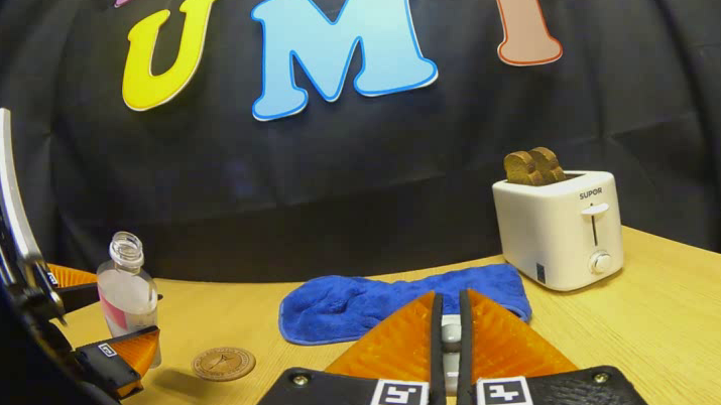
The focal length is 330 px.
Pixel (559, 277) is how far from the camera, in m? The camera is 0.276 m from pixel (559, 277).
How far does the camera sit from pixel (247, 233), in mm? Around 533 mm.
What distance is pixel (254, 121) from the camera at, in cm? 49.8 cm, roughly.
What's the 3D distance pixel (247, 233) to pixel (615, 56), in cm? That's roughly 75.4 cm.
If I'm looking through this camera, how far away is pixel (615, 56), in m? Roughly 0.391 m.
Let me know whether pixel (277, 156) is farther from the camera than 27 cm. yes
